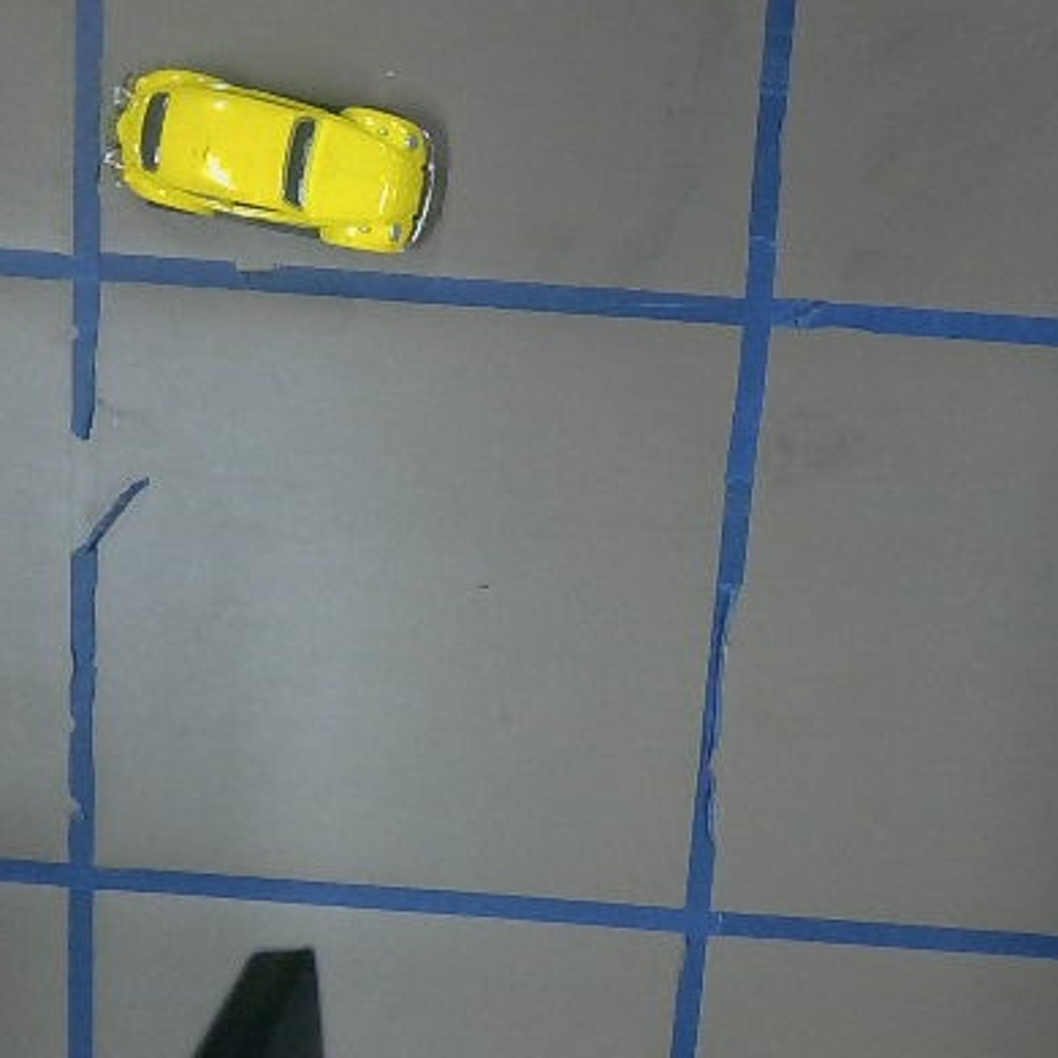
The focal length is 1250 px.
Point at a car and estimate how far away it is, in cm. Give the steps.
Location: (202, 142)
Endpoints: (113, 126), (432, 193)
Size in pixels = √((432 - 113)² + (193 - 126)²) = 326 px
True size ≈ 11.1 cm
Distance from the camera = focal length · true size / size in pixels = 1250 · 11.1 / 326 = 42.6 cm
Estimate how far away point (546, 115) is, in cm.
44.8
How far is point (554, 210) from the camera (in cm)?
45.4
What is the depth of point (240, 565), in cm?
47.7
